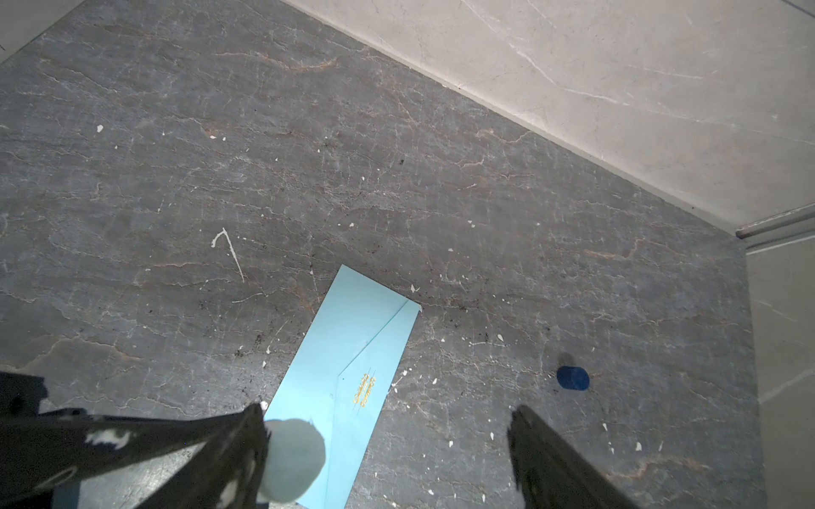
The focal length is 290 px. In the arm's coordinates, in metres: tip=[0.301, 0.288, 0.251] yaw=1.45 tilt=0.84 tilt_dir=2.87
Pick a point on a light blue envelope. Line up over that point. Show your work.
Light blue envelope: at (335, 386)
Spot straight below the gripper: (349, 383)
Error right in the image ≈ -0.015 m
Error up in the image ≈ -0.002 m
Image right, in the arm's axes = (cos(yaw), sin(yaw)) = (cos(1.45), sin(1.45)) = (0.121, 0.993)
Image up, in the arm's axes = (-sin(yaw), cos(yaw)) = (-0.993, 0.121)
Move = error right × image right + error up × image up = -0.015 × (0.121, 0.993) + (-0.002) × (-0.993, 0.121) = (0.000, -0.015) m
New position = tip + move = (0.301, 0.288) + (0.000, -0.015) = (0.301, 0.273) m
Distance to move = √(0.000² + (-0.015)²) = 0.015 m
Lined up before moving (within 0.02 m)? 0.015 < 0.02, so yes
